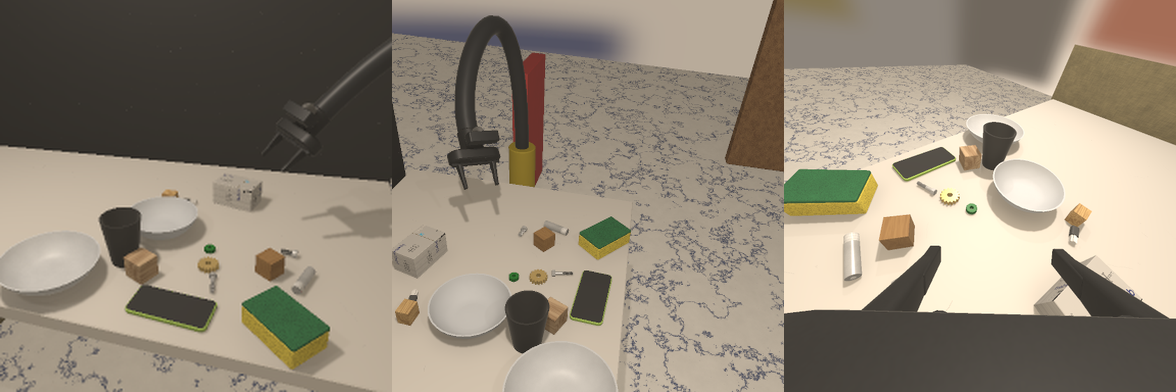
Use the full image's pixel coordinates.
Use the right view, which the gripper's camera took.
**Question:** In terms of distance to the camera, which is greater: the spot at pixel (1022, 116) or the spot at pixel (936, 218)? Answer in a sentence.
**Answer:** Looking at the spot at pixel (1022, 116) and the spot at pixel (936, 218), the one further back is the spot at pixel (1022, 116).

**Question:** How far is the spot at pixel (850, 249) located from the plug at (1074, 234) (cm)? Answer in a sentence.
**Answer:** The direct distance between the spot at pixel (850, 249) and the plug at (1074, 234) works out to 36.9 centimeters.

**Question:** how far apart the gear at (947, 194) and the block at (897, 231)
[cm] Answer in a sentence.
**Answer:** The direct distance between the gear at (947, 194) and the block at (897, 231) works out to 12.3 centimeters.

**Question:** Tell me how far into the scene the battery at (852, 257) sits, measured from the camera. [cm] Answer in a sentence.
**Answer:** From where the picture was taken, the battery at (852, 257) is about 20.2 centimeters away.

